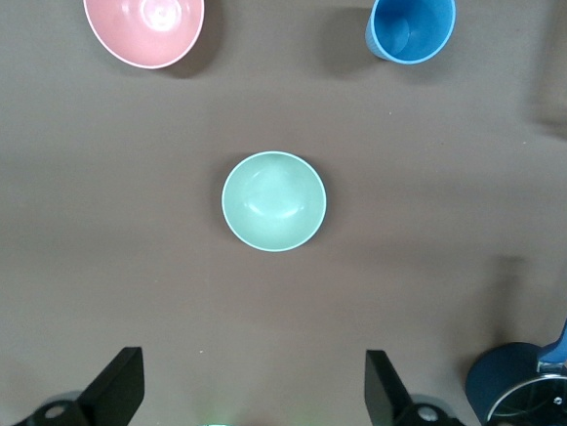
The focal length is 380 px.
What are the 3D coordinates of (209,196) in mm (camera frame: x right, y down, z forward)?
(-107, -23, 546)

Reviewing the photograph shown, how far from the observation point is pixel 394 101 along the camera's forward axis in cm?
50.1

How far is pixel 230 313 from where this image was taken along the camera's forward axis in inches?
23.67

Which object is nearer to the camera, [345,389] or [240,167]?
[240,167]

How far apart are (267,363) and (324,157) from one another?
0.35m

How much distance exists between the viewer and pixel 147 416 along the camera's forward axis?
0.67 meters

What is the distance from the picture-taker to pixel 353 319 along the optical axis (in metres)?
0.60

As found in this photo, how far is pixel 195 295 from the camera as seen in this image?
1.947 feet

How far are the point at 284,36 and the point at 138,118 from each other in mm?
223

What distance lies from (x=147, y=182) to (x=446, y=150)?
0.42 meters

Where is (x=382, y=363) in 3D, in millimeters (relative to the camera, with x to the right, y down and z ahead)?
(35, 53, 132)

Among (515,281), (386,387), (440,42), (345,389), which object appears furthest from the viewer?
(345,389)

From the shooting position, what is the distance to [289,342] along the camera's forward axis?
2.018ft

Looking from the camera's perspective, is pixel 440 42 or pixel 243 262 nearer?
pixel 440 42

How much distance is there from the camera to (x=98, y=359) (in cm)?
63.4

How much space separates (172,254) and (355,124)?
32.9 centimetres

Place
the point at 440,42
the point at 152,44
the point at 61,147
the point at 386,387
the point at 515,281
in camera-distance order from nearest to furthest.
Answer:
1. the point at 386,387
2. the point at 440,42
3. the point at 152,44
4. the point at 61,147
5. the point at 515,281

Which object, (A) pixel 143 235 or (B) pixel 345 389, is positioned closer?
(A) pixel 143 235

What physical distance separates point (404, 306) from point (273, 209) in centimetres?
25.9

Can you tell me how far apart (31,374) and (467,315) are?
0.74 meters

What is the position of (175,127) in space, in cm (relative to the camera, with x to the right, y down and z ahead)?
(-14.8, -11.7, 51.7)

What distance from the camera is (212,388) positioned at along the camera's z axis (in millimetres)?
647

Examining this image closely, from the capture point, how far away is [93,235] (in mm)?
567
